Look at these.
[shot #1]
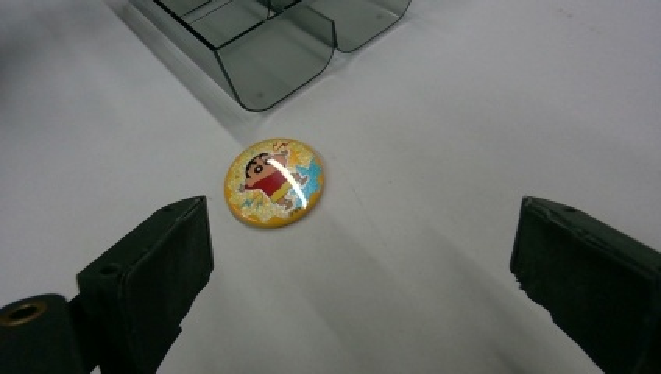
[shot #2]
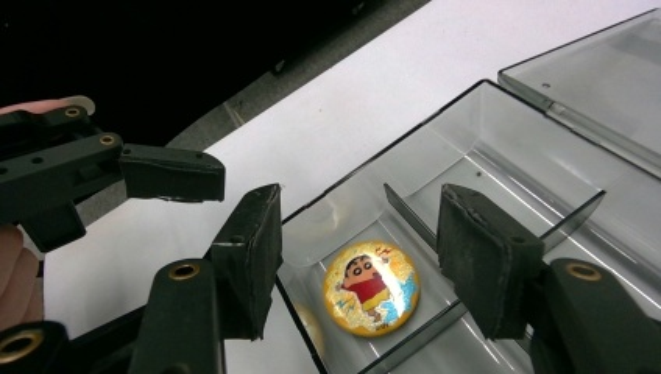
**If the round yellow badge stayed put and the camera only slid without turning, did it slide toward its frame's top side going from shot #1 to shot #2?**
Yes.

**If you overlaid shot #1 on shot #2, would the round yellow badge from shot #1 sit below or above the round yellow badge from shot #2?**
Above.

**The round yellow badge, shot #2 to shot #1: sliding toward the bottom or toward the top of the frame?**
Toward the top.

